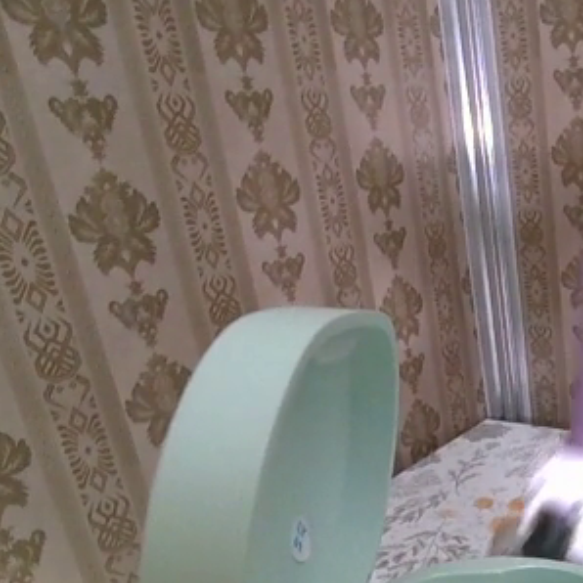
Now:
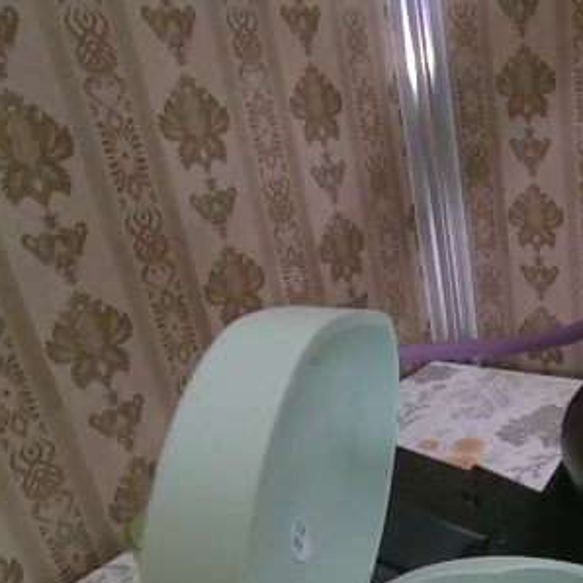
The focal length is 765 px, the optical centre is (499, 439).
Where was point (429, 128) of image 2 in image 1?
[484, 194]
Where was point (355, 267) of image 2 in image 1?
[412, 328]
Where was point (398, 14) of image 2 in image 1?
[457, 90]
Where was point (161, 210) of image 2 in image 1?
[235, 276]
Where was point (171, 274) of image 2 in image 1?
hidden
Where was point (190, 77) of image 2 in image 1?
[266, 153]
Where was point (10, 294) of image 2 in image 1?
[96, 356]
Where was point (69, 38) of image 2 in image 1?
[160, 121]
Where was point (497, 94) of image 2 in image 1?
[552, 164]
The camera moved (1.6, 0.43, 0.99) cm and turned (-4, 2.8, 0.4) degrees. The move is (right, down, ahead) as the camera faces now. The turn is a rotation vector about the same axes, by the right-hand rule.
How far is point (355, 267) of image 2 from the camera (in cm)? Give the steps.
In image 1: (412, 328)
Lens distortion: small
Corrected for the turn = (412, 328) rotated by (4, -2.8, -0.4) degrees = (372, 273)
Disparity in x = 372 - 355 = 17 px
Pixels from centre = 372 - 499 = -127 px
Depth = (focal length × move right - pixels from centre × move ahead) / disparity = (765 × 1.6 - (-127) × 0.99) / 17 = (1224 - (-125.73)) / 17 = 1349.73 / 17 = 79.4 cm
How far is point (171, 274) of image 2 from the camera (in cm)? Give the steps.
In image 1: hidden, so can't triangulate
Depth ≈ 61.5 cm
